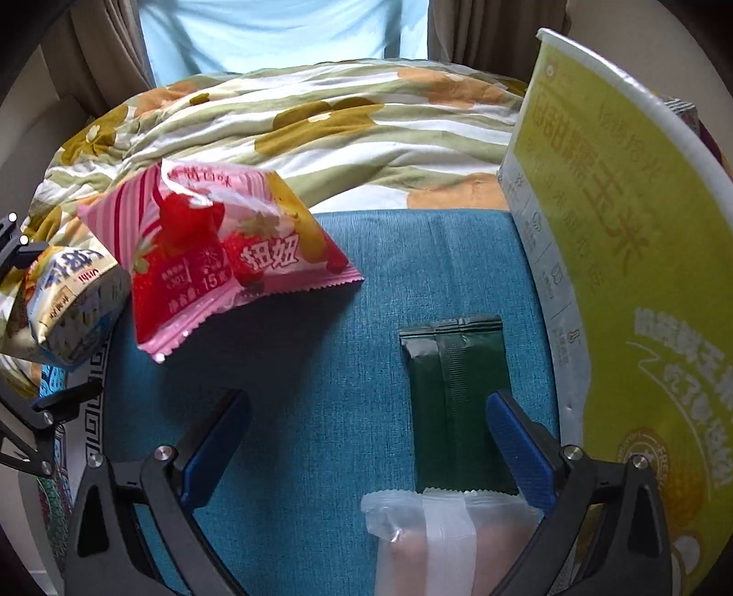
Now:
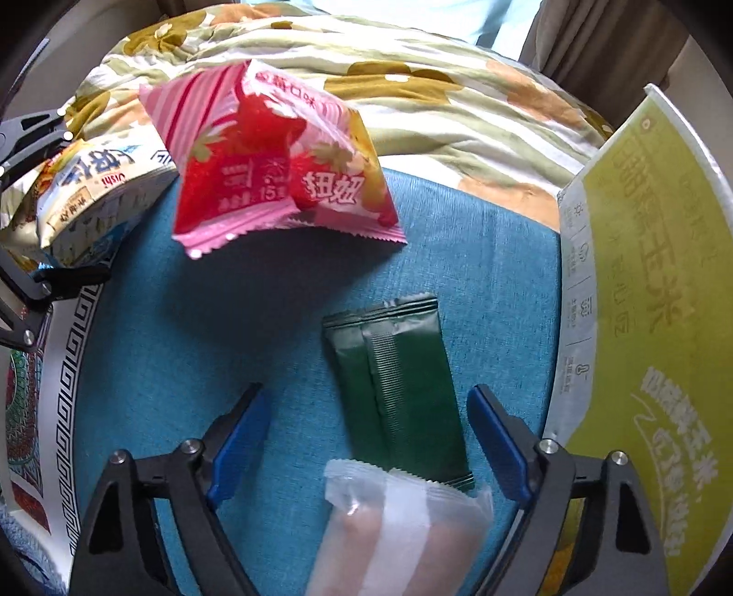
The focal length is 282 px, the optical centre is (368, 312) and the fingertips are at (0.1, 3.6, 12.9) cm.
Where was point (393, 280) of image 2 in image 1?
[360, 319]
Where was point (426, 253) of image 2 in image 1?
[384, 282]
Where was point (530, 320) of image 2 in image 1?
[508, 308]
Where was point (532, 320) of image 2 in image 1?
[510, 307]
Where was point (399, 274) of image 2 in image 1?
[364, 312]
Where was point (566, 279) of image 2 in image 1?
[530, 255]
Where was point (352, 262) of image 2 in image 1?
[318, 314]
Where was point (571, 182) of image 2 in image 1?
[505, 158]
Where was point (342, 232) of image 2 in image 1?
[295, 292]
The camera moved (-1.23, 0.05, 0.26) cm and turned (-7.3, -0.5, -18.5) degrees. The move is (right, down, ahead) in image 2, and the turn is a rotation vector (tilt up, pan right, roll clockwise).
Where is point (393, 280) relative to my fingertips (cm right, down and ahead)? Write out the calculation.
Match in image 1: (360, 319)
Lens distortion: small
With the camera's turn undone = (360, 319) rotated by (7.3, 0.5, 18.5) degrees = (366, 281)
Parallax in x = 366 - 393 = -27 px
Pixels from centre = 366 - 368 = -2 px
Depth = (focal length * move right - pixels from centre * move ahead) / parallax = (282 * (-1.23) - (-2) * 0.26) / (-27) = (-346.86 - (-0.52)) / (-27) = -346.34 / (-27) = 12.8 cm
Right of the camera = (x - centre x) * depth / focal length = (393 - 368) * 12.8 / 282 = 1.1 cm
Down from the camera = (y - centre y) * depth / focal length = (280 - 312) * 12.8 / 282 = -1.5 cm
Offset = (right, down, depth) - fingertips = (1.1, -1.5, 12.8) - (0.1, 3.6, 12.9) = (1.0, -5.1, -0.1) cm
Would closing now pinch that exact spot? no
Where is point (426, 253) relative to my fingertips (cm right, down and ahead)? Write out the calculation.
Match in image 1: (384, 282)
Lens distortion: small
With the camera's turn undone = (384, 282) rotated by (7.3, 0.5, 18.5) degrees = (402, 253)
Parallax in x = 402 - 426 = -24 px
Pixels from centre = 402 - 368 = 34 px
Depth = (focal length * move right - pixels from centre * move ahead) / parallax = (282 * (-1.23) - 34 * 0.26) / (-24) = (-346.86 - 8.84) / (-24) = -355.7 / (-24) = 14.8 cm
Right of the camera = (x - centre x) * depth / focal length = (426 - 368) * 14.8 / 282 = 3.0 cm
Down from the camera = (y - centre y) * depth / focal length = (253 - 312) * 14.8 / 282 = -3.1 cm
Offset = (right, down, depth) - fingertips = (3.0, -3.1, 14.8) - (0.1, 3.6, 12.9) = (2.9, -6.7, 1.9) cm
Would closing now pinch that exact spot? no
